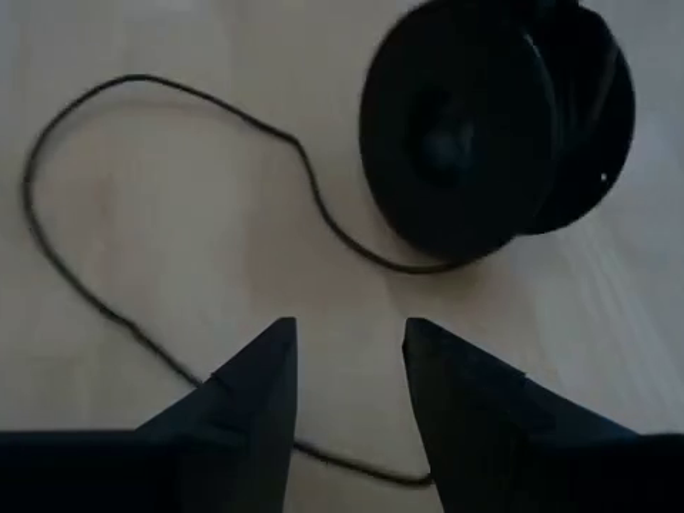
wrist-cam TCP alignment to the black disc seen at (458, 121) ... right: 2.9 cm; up: 4.7 cm
TCP to the black disc seen at (458, 121) along tool axis ... 3.1 cm
